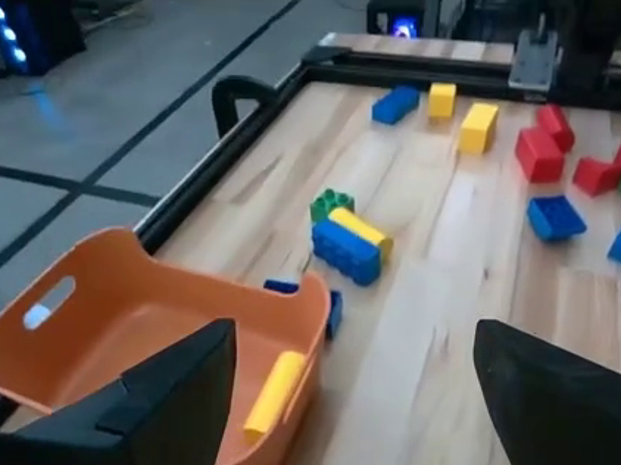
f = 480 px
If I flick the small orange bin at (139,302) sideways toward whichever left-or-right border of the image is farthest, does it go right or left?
right

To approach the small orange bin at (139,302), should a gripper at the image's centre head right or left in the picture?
left

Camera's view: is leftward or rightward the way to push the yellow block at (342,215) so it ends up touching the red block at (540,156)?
rightward

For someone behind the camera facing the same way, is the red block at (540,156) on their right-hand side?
yes

